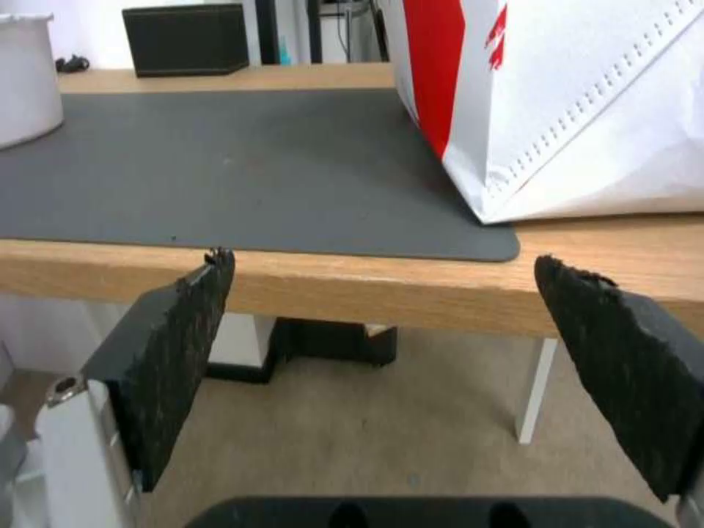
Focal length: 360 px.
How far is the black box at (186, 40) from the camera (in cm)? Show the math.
Real size ≈ 23.1 cm
Opposite edges: (130, 44), (246, 37)
Apparent size = √((246 − 130)² + (44 − 37)²) = 116 px
Distance from the camera = focal length × real size ÷ apparent size = 360 × 23.1 ÷ 116 = 71.7 cm
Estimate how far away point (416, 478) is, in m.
0.972
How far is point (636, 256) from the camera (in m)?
0.192
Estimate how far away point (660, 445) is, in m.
0.078
